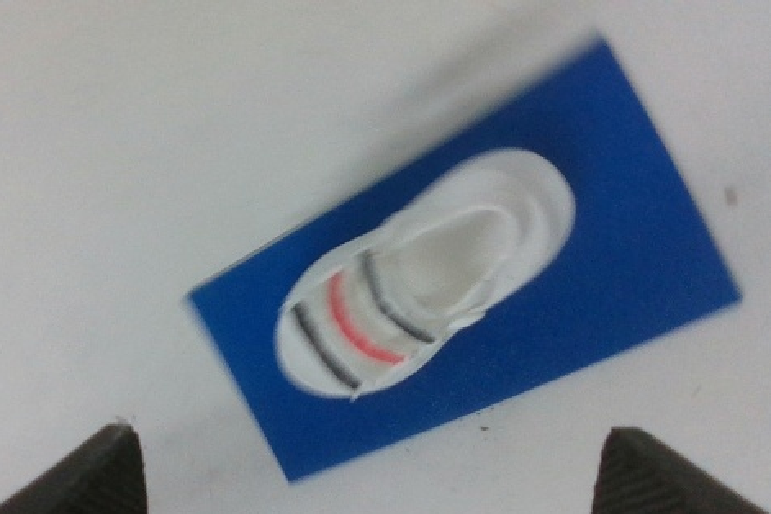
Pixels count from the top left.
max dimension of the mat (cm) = 18.8
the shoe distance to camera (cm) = 24.7
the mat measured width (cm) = 9.5
